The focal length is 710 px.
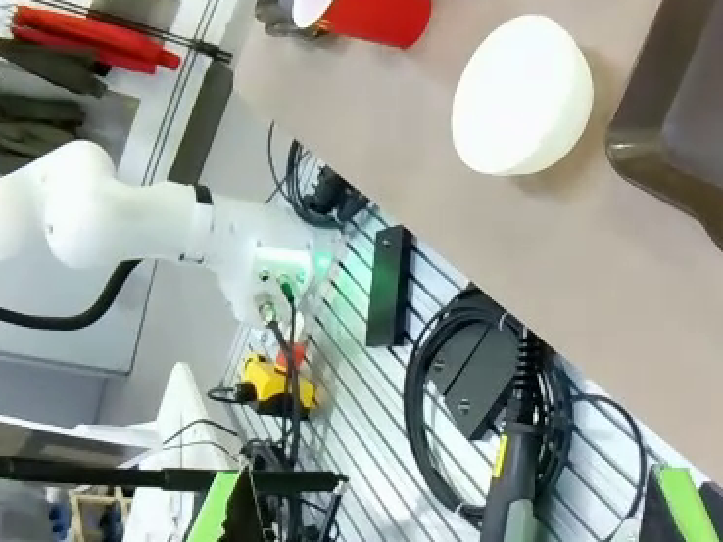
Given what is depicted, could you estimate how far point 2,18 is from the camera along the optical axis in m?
3.520

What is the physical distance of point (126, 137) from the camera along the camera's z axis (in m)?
3.997

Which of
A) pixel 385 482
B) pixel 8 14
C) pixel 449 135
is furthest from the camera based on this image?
pixel 8 14

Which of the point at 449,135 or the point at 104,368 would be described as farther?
the point at 104,368

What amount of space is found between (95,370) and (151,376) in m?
0.556

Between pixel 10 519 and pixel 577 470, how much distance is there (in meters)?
4.002

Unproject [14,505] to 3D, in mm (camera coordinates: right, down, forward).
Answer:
(-2076, 1357, 3716)

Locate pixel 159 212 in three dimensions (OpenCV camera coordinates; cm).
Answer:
(-27.3, -7.9, 93.4)

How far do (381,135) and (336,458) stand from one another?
1.470ft

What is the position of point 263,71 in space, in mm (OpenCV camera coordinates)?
(-148, -293, 1015)

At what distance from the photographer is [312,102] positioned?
83.8 cm

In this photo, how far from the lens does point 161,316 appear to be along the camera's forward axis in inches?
163.57

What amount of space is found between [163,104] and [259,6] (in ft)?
10.692

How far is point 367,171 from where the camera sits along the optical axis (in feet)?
2.285

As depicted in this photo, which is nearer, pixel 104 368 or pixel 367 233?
pixel 367 233

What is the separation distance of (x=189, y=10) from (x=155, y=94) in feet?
1.768

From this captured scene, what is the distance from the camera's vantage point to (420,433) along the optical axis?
761 millimetres

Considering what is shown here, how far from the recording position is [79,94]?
12.230 feet

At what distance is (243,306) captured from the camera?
41.21 inches

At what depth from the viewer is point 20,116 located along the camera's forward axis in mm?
3672

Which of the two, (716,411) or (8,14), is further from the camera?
(8,14)

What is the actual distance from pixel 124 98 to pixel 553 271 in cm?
390.2

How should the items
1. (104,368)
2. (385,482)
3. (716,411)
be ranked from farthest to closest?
(104,368) > (385,482) > (716,411)
